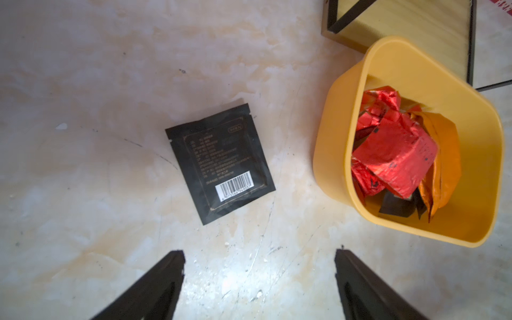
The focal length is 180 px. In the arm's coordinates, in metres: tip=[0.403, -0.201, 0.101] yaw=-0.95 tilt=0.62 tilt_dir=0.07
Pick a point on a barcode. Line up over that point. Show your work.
Barcode: at (237, 184)
Going straight down, the gripper lands at: (227, 217)
Gap right in the image ≈ 0.009 m
Gap up in the image ≈ 0.030 m
Image right, in the arm's axes = (cos(yaw), sin(yaw)) = (cos(-0.95), sin(-0.95)) = (0.582, -0.813)
Image up, in the arm's axes = (-sin(yaw), cos(yaw)) = (0.813, 0.582)
Move = gap right · image right + gap up · image up = 0.009 · (0.582, -0.813) + 0.030 · (0.813, 0.582) = (0.030, 0.010) m
New position = tip + move = (0.403, -0.201) + (0.030, 0.010) = (0.433, -0.191) m
Distance to move = √(0.030² + 0.010²) = 0.032 m
Lined up before moving (within 0.02 m)? 0.032 ≥ 0.02, so no
